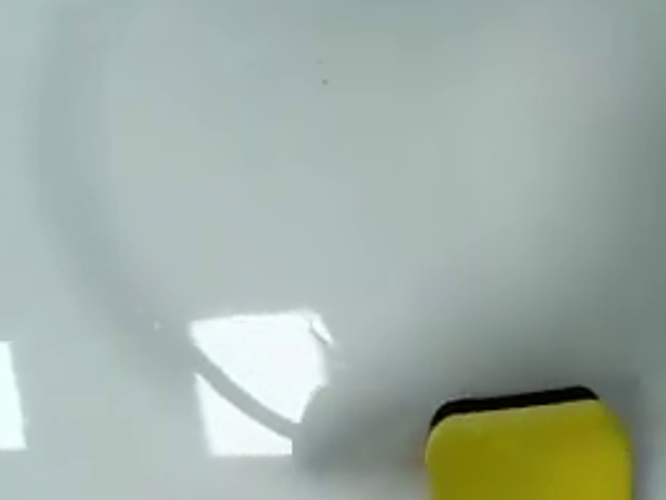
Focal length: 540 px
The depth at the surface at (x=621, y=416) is 13 cm.
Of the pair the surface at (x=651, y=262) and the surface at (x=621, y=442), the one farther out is the surface at (x=651, y=262).
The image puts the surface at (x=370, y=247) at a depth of 15 cm.
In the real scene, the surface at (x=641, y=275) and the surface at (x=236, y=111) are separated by 13 cm, point to point.
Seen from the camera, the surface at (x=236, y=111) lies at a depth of 16 cm.
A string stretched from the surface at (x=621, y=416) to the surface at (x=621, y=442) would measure 3 cm.
